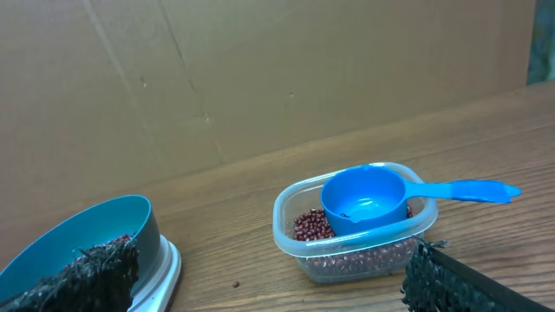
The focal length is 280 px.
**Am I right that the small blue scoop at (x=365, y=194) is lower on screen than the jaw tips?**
No.

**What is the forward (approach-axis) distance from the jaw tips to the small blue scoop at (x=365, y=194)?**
Still 0.210 m.

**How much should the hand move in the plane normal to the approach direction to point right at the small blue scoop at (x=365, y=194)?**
The gripper should go 0.105 m to the right and 0.109 m down.

